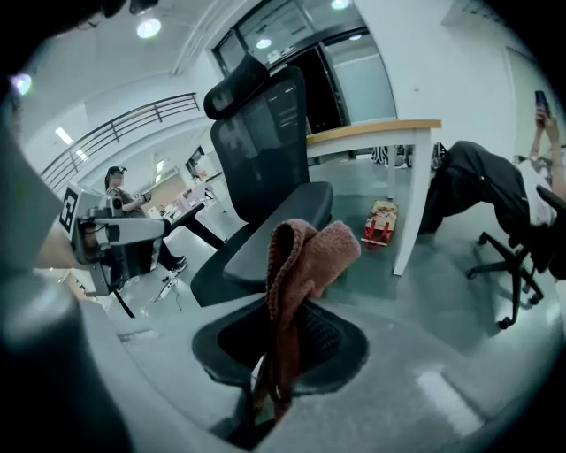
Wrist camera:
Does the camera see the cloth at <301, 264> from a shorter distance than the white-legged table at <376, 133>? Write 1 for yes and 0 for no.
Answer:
1
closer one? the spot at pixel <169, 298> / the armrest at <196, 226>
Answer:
the armrest at <196, 226>
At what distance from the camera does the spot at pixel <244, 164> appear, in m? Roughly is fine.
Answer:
0.52 m
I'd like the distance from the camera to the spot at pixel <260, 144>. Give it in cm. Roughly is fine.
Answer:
44 cm
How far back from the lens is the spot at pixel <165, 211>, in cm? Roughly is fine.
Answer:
467 cm
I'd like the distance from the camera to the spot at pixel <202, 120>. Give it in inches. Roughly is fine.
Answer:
113 in
